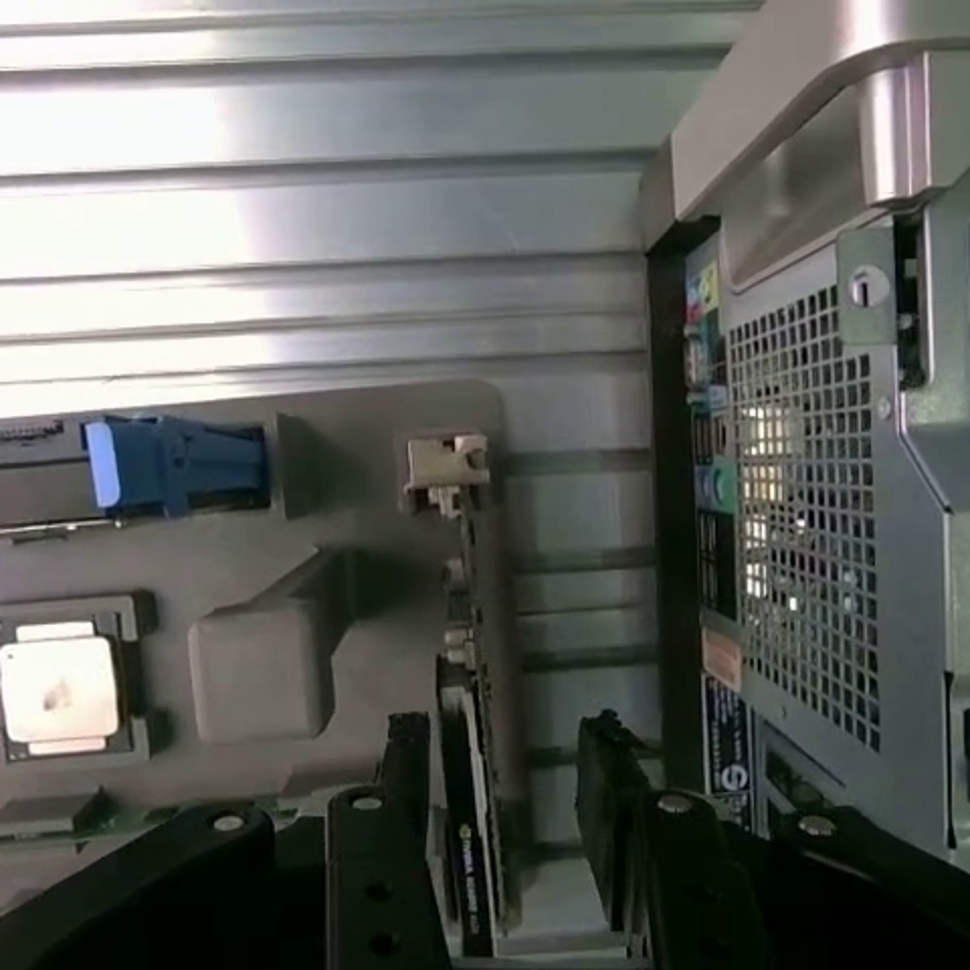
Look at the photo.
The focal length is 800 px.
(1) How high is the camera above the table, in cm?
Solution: 31.8
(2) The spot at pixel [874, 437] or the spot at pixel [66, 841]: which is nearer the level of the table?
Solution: spot at pixel [66, 841]
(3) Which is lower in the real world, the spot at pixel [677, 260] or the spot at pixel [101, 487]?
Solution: spot at pixel [677, 260]
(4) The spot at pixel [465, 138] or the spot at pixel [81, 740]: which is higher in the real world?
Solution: spot at pixel [81, 740]
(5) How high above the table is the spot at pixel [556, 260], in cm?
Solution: 0.0
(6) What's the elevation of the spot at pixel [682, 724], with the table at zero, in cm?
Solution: 1.6
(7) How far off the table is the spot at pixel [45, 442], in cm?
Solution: 15.6
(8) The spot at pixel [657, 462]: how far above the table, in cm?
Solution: 1.7
